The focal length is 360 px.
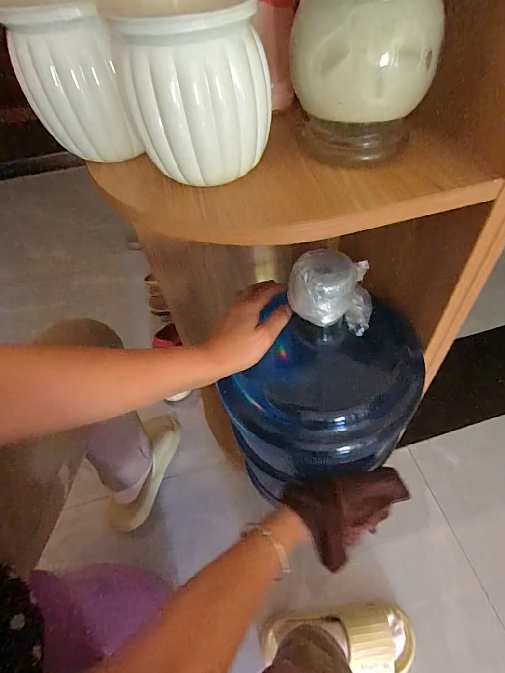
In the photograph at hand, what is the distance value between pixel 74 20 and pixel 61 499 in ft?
1.58

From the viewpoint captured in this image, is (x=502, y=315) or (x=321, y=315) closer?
(x=321, y=315)

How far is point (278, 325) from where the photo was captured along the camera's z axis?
39.9cm

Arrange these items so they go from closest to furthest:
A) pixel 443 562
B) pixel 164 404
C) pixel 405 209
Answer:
pixel 405 209 → pixel 443 562 → pixel 164 404

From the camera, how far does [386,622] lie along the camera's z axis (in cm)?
55.5

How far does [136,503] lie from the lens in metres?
0.75

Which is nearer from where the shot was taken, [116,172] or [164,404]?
[116,172]

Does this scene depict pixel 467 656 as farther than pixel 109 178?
Yes

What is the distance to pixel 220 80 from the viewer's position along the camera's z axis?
0.841ft

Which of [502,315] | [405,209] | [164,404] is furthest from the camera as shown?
[502,315]

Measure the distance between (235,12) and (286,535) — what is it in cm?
44.4

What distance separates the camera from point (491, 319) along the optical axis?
1.15 metres

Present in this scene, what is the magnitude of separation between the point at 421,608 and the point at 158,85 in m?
0.89

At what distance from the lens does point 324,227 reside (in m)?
0.27

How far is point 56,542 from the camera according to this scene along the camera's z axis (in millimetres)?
799

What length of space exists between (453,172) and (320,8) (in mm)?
186

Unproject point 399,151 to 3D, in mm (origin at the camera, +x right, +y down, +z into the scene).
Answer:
(126, -154, 294)

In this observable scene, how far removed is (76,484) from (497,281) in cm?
136.0

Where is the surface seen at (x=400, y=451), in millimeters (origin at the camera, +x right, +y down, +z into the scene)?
(338, 262, 784)

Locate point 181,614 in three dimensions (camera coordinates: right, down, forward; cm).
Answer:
(-5.8, 23.8, 31.0)

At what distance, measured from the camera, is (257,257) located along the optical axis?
63.3 cm

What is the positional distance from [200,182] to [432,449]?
2.511 feet

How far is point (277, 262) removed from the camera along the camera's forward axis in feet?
2.12
